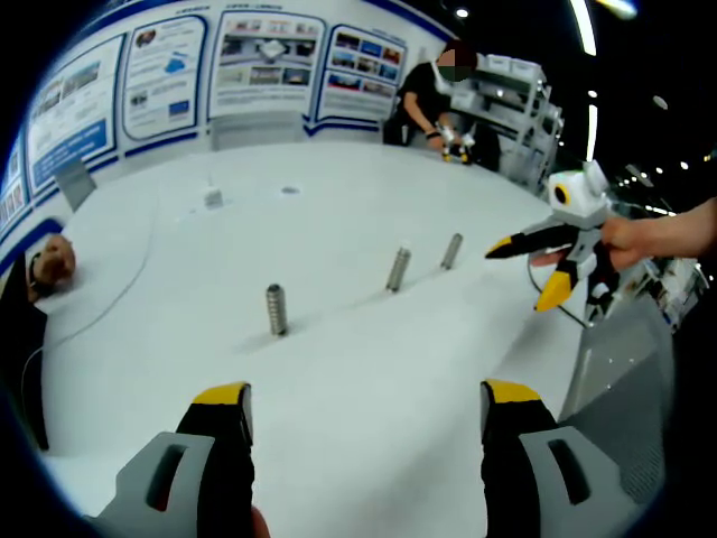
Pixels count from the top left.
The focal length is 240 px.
- Where in the image do you see any springs, and how far from the camera (in centimetres)? If something is missing from the image, reply "None".
= (275, 311), 18.4 cm
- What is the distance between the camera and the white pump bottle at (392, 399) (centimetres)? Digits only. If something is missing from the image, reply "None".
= None
